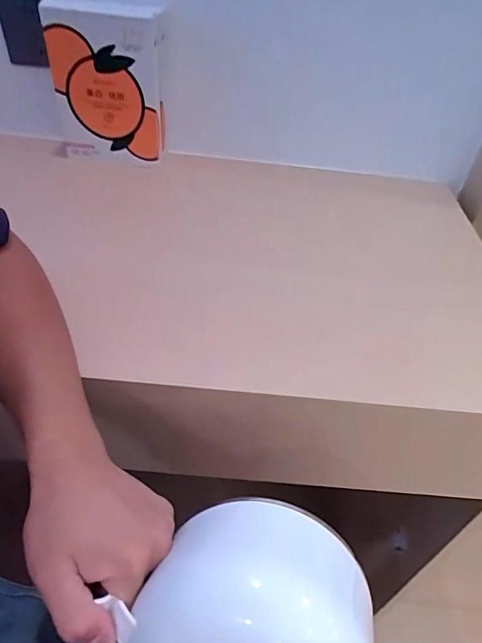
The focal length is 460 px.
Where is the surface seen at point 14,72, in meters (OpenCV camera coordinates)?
(-0.321, -0.350, 0.675)

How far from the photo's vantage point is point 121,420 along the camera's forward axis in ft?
1.44

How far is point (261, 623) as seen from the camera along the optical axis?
0.784 ft

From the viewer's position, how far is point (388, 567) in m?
0.77

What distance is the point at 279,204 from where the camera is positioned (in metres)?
0.71

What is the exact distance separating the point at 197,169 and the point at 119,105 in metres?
0.14

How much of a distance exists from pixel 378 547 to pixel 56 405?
26.44 inches

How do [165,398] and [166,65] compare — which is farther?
[166,65]

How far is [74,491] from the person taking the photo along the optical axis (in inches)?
11.07

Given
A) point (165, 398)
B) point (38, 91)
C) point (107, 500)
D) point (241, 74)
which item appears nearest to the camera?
point (107, 500)

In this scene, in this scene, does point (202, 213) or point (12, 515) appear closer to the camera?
point (202, 213)

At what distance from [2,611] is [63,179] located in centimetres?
60.2

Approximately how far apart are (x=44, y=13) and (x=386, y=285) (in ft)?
1.74

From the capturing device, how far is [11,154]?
0.75 m

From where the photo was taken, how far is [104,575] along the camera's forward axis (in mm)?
257

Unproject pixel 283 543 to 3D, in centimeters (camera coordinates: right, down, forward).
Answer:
(2.6, 13.3, 26.8)

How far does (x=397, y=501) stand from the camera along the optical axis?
29.46 inches

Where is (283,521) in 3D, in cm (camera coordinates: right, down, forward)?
(2.7, 12.9, 28.8)

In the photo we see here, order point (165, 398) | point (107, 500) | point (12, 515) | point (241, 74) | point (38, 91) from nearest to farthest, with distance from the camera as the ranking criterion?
point (107, 500), point (165, 398), point (241, 74), point (38, 91), point (12, 515)

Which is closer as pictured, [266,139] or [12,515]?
[266,139]

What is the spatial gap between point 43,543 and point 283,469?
0.28 metres

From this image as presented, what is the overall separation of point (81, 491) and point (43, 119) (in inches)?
23.86

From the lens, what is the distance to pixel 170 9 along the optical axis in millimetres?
595
